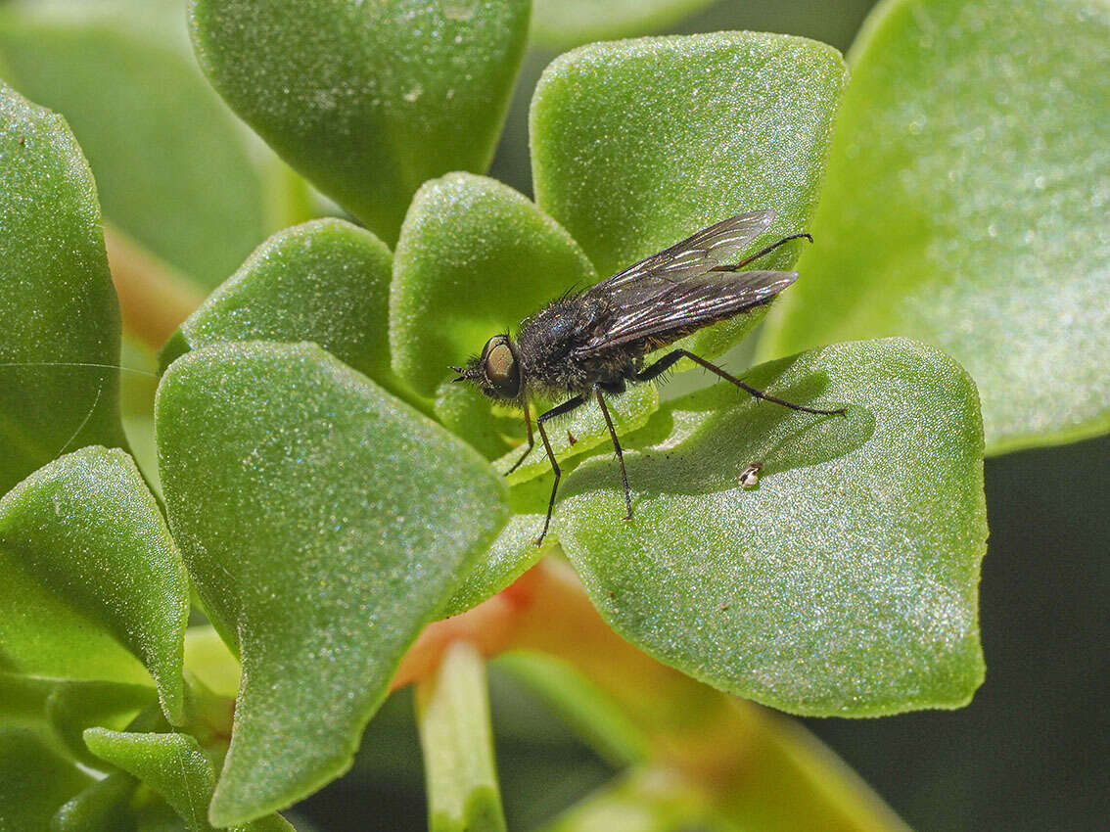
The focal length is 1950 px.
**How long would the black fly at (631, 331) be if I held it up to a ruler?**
1.1 cm

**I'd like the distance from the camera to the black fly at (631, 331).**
6.0 cm

